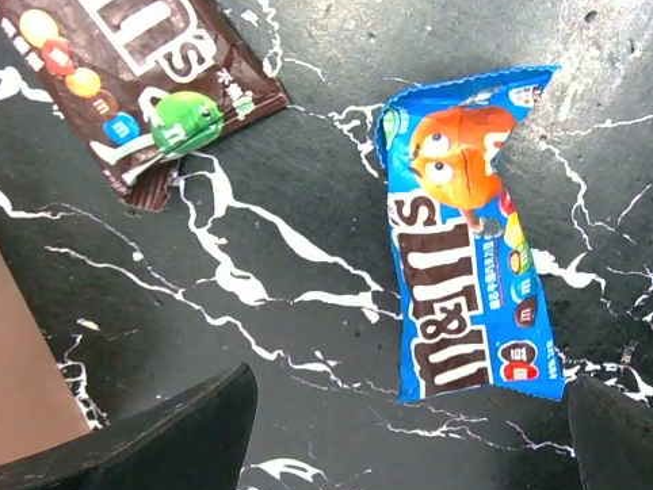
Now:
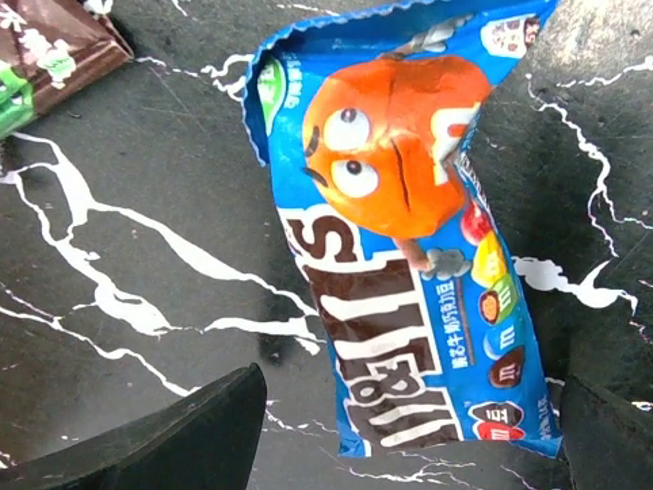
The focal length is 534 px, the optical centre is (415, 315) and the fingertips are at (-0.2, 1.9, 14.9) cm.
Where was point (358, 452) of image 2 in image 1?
[414, 394]
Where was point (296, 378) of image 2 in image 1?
[356, 342]
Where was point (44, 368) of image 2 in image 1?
[158, 333]
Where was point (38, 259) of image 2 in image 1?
[180, 242]
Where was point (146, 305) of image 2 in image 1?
[253, 280]
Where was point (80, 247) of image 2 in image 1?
[214, 233]
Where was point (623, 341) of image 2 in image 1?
[596, 314]
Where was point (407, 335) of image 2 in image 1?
[461, 282]
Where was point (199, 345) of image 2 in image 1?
[287, 314]
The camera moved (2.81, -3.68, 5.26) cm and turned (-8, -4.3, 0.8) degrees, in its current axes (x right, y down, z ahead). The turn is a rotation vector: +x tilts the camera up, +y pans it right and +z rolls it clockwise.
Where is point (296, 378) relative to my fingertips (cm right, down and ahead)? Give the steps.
Same point in image 1: (356, 342)
Lens distortion: small
Corrected for the turn = (356, 342) rotated by (8, 4.3, -0.8) degrees = (396, 268)
Shift in y = 268 - 378 = -110 px
Pixels from centre = 268 - 315 = -47 px
Depth = (focal length * move down - pixels from centre * move ahead) / shift = (534 * (-3.68) - (-47) * 5.26) / (-110) = (-1965.12 - (-247.22)) / (-110) = -1717.9 / (-110) = 15.6 cm
Right of the camera = (x - centre x) * depth / focal length = (296 - 415) * 15.6 / 534 = -3.5 cm
Down from the camera = (y - centre y) * depth / focal length = (378 - 315) * 15.6 / 534 = 1.8 cm
From the fingertips = (right, down, depth) - fingertips = (-3.5, 1.8, 15.6) - (-0.2, 1.9, 14.9) = (-3.3, -0.1, 0.7) cm
Between the fingers? maybe
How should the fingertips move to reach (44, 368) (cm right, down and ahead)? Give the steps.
Same point in image 1: (158, 333)
Lens distortion: small
Corrected for the turn = (158, 333) rotated by (8, 4.3, -0.8) degrees = (204, 262)
Shift in x = 204 - 44 = 160 px
Pixels from centre = 204 - 415 = -211 px
Depth = (focal length * move right - pixels from centre * move ahead) / shift = (534 * 2.81 - (-211) * 5.26) / 160 = (1500.54 - (-1109.86)) / 160 = 2610.4 / 160 = 16.3 cm
Right of the camera: about -11.5 cm
Down from the camera: about 1.7 cm
From the fingertips = (right, down, depth) - fingertips = (-11.5, 1.7, 16.3) - (-0.2, 1.9, 14.9) = (-11.3, -0.2, 1.4) cm
Between the fingers? no
